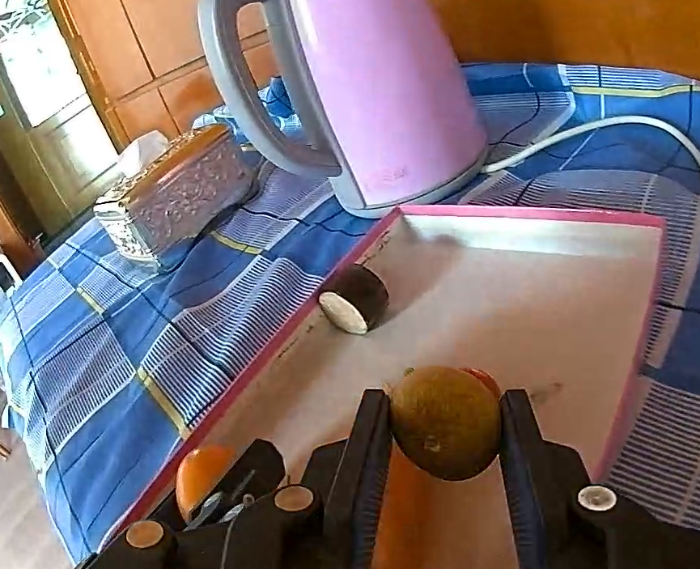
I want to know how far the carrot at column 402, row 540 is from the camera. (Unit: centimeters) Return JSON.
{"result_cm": 17.3}

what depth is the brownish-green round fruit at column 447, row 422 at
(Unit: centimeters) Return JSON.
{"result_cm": 10.5}

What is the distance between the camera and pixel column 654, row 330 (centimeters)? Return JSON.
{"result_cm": 21.8}

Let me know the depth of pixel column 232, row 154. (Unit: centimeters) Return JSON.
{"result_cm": 56.7}

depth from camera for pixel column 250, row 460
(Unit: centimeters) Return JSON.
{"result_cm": 17.6}

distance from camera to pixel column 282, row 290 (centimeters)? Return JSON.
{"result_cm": 37.7}

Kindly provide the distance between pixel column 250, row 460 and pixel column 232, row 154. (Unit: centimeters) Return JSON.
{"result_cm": 45.8}

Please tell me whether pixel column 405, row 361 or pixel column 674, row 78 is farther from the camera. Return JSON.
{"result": "pixel column 674, row 78"}

